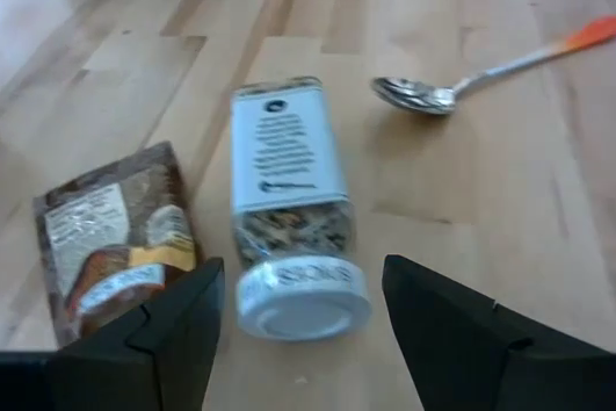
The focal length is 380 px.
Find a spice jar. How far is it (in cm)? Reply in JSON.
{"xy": [302, 289], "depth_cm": 10.9}
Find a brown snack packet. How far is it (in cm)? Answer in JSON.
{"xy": [118, 250], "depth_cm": 14.4}
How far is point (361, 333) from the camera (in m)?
0.141
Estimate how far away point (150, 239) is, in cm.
14.9
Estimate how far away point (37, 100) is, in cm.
26.1
